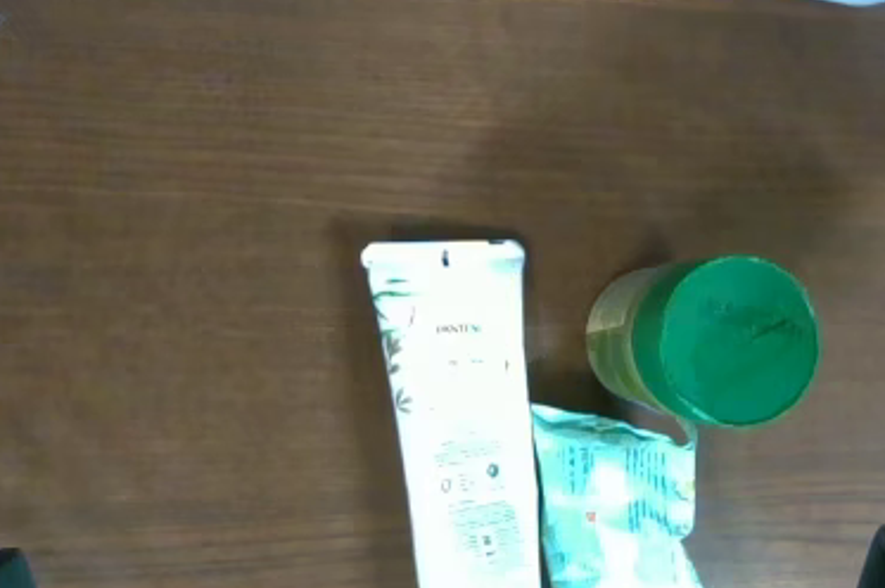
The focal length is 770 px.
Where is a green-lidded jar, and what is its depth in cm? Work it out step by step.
Location: (701, 326)
Opposite edges: (702, 264), (702, 423)
Size in the image = 423 - 264 = 159 px
True size: about 6.0 cm
Depth = focal length * true size / size in the image = 770 * 6.0 / 159 = 29.1 cm
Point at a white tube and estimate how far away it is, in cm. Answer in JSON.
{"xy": [447, 283], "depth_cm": 34.1}
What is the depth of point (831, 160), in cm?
39.0
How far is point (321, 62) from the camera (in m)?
0.36
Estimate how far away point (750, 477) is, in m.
0.38
